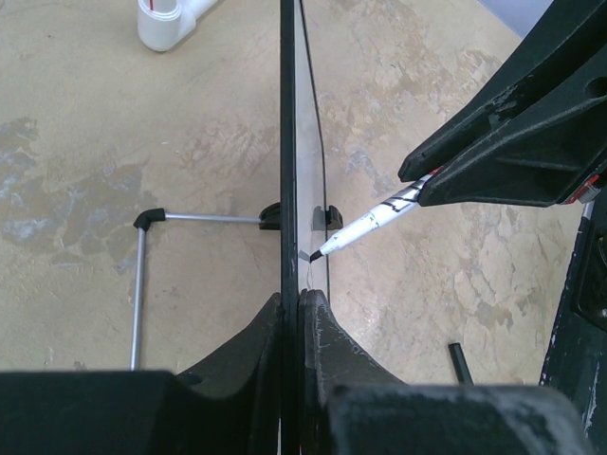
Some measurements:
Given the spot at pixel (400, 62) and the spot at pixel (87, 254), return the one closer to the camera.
the spot at pixel (87, 254)
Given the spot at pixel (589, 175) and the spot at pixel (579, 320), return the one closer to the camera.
the spot at pixel (589, 175)
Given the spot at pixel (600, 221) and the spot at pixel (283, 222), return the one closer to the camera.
the spot at pixel (283, 222)
